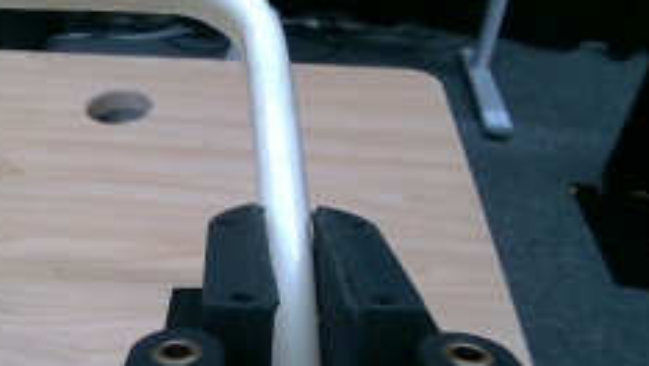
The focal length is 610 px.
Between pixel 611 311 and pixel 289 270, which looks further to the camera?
pixel 611 311

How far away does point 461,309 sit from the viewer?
0.32 m

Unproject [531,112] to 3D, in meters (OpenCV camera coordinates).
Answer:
(0.582, -0.200, 1.846)

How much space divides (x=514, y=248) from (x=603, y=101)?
0.79 m

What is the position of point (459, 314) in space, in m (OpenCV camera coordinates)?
(0.067, 0.067, 0.315)

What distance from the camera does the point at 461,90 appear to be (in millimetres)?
1858

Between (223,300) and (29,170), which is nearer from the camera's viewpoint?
(223,300)

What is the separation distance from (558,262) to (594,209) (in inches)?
8.32

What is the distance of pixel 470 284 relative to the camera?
0.33 metres

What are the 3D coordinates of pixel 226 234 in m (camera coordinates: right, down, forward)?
(-0.015, 0.008, 0.091)

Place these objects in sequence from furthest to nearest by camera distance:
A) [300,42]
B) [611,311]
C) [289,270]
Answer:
[300,42] → [611,311] → [289,270]

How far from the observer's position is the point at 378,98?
1.587 feet

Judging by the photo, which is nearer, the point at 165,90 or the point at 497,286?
the point at 497,286

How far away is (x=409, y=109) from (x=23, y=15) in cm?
156.8

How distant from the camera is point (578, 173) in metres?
1.62

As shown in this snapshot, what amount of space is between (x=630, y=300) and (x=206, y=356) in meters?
1.38

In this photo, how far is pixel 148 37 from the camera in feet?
6.44

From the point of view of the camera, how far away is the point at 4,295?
29.0 cm

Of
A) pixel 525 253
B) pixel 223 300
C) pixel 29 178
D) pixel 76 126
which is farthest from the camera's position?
pixel 525 253

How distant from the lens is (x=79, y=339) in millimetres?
274

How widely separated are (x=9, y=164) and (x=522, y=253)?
1175 mm

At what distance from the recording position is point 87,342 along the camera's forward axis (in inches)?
10.73

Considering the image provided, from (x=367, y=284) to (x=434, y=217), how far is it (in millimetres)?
302
